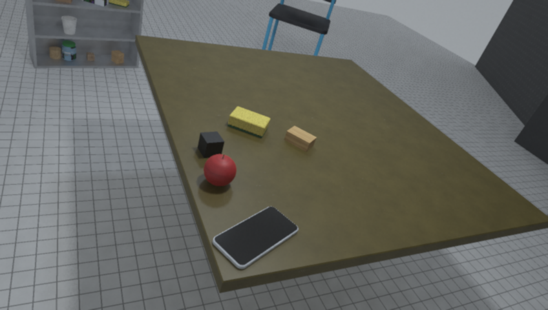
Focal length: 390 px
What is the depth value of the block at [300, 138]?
The block at [300, 138] sits about 0.98 metres away.

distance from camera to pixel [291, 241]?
Looks like 0.71 metres.

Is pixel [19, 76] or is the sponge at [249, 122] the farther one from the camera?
Pixel [19, 76] lies farther out.

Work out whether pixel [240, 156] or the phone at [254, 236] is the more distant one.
Probably pixel [240, 156].

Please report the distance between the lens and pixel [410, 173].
It's 1.04 metres away.

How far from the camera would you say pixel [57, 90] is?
The depth is 2.04 metres.

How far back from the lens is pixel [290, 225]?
I'd say 0.73 metres.

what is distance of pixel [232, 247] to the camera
Roughly 0.65 metres from the viewpoint.

